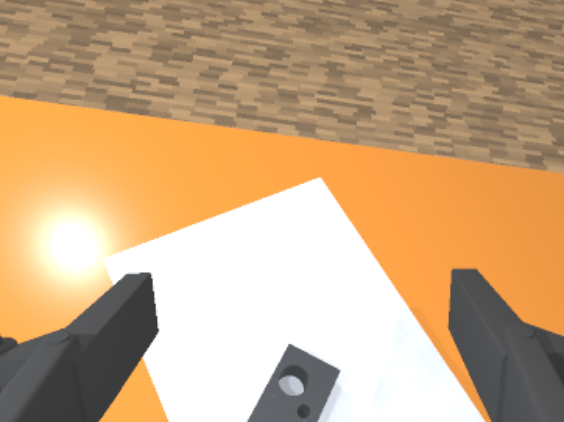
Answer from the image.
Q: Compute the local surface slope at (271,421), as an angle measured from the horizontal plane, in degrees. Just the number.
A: 0
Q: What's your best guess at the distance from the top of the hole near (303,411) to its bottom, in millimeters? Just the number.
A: 21
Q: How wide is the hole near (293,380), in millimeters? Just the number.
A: 29
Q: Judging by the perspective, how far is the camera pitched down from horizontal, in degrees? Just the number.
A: 57
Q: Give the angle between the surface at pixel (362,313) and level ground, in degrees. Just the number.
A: 0
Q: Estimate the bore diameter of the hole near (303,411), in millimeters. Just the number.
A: 12
